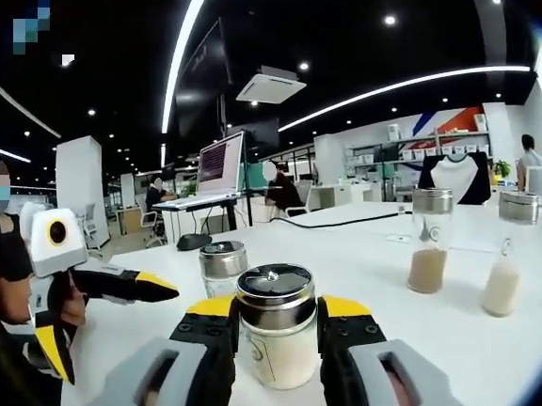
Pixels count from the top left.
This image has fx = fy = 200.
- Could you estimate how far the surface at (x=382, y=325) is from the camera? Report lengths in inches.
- 5.6 in.
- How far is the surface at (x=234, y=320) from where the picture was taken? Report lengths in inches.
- 3.5 in.
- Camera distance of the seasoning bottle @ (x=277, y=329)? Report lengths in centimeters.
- 8.8 cm.
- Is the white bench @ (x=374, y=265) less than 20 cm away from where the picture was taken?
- No.
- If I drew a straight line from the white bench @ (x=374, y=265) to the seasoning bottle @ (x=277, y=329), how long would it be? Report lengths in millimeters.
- 250 mm.
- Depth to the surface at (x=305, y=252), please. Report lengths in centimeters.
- 38.6 cm.
